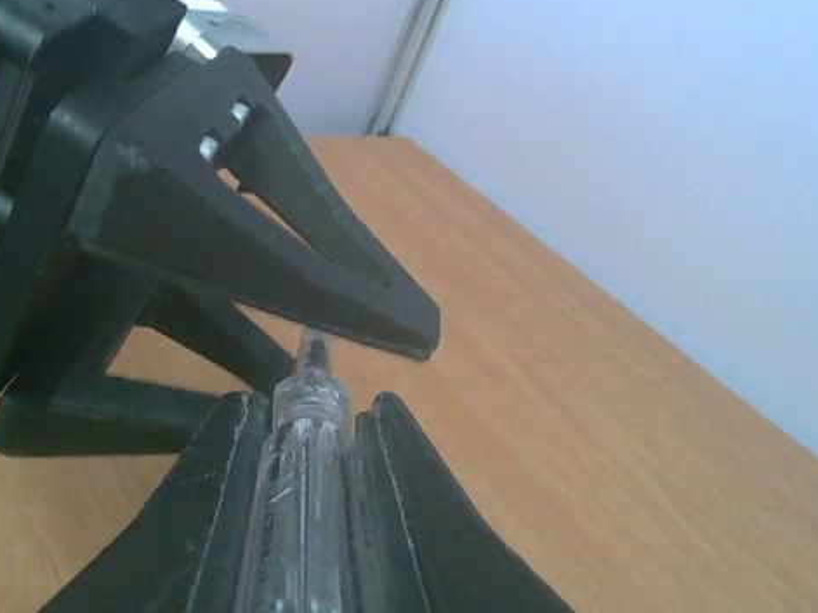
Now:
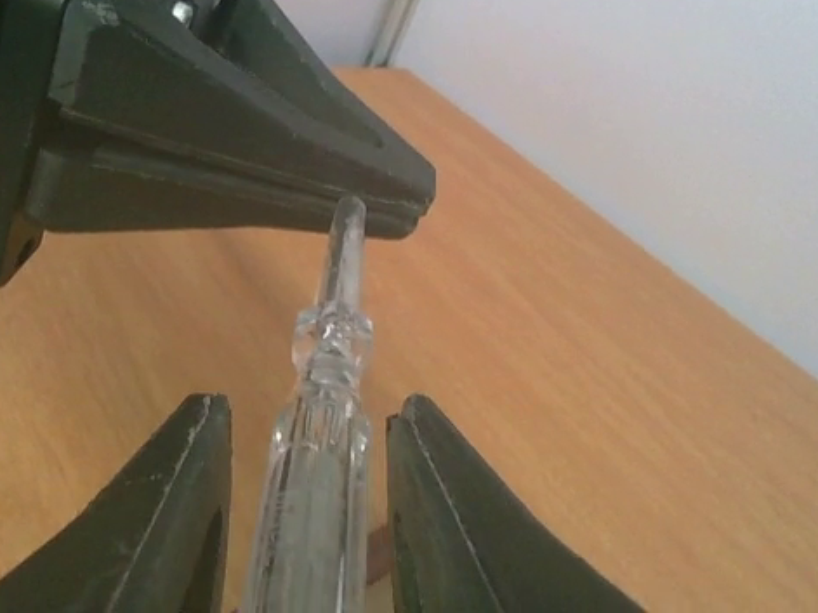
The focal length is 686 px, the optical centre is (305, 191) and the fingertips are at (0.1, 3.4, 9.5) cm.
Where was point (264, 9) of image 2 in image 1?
[285, 135]
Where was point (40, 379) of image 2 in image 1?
[38, 471]
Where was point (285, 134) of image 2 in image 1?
[300, 279]
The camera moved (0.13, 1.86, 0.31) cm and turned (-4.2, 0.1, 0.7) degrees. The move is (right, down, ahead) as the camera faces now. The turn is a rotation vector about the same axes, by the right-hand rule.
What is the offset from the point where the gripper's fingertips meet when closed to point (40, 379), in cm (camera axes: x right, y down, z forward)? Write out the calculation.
In image 1: (38, 471)
Lens distortion: small
Without the rotation = (38, 471) rotated by (4.2, -0.1, -0.7) degrees = (47, 417)
Shift in y = 417 - 379 = 38 px
Pixels from centre = 417 - 191 = 226 px
Depth = (focal length * move down - pixels from centre * move ahead) / shift = (686 * 1.86 - 226 * 0.31) / 38 = (1275.96 - 70.06) / 38 = 1205.9 / 38 = 31.7 cm
Right of the camera = (x - centre x) * depth / focal length = (40 - 305) * 31.7 / 686 = -12.2 cm
Down from the camera = (y - centre y) * depth / focal length = (379 - 191) * 31.7 / 686 = 8.7 cm
From the fingertips = (right, down, depth) - fingertips = (-12.2, 8.7, 31.7) - (0.1, 3.4, 9.5) = (-12.3, 5.3, 22.2) cm
Would closing now pinch that exact spot? no
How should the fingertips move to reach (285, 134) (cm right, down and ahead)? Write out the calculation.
In image 1: (300, 279)
Lens distortion: small
Without the rotation = (300, 279) rotated by (4.2, -0.1, -0.7) degrees = (300, 228)
Shift in y = 228 - 134 = 94 px
Pixels from centre = 228 - 191 = 37 px
Depth = (focal length * move down - pixels from centre * move ahead) / shift = (686 * 1.86 - 37 * 0.31) / 94 = (1275.96 - 11.47) / 94 = 1264.49 / 94 = 13.5 cm
Right of the camera = (x - centre x) * depth / focal length = (285 - 305) * 13.5 / 686 = -0.4 cm
Down from the camera = (y - centre y) * depth / focal length = (134 - 191) * 13.5 / 686 = -1.1 cm
From the fingertips = (right, down, depth) - fingertips = (-0.4, -1.1, 13.5) - (0.1, 3.4, 9.5) = (-0.5, -4.5, 4.0) cm
Would closing now pinch that exact spot? no
